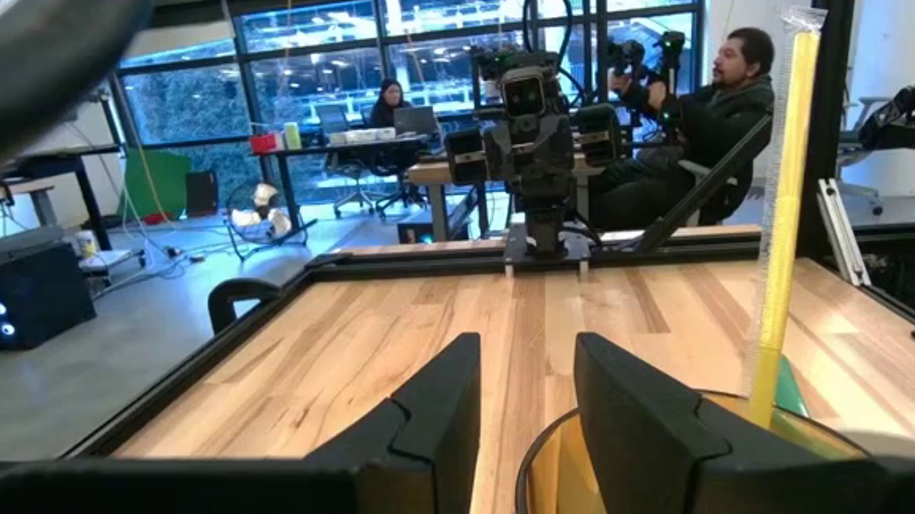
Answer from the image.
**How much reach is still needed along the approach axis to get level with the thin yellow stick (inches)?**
Along where the gripper points, the separation between its tips and the thin yellow stick is 2.4 in.

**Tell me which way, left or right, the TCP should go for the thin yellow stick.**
To bring the tool in line with the thin yellow stick, nudge it right.

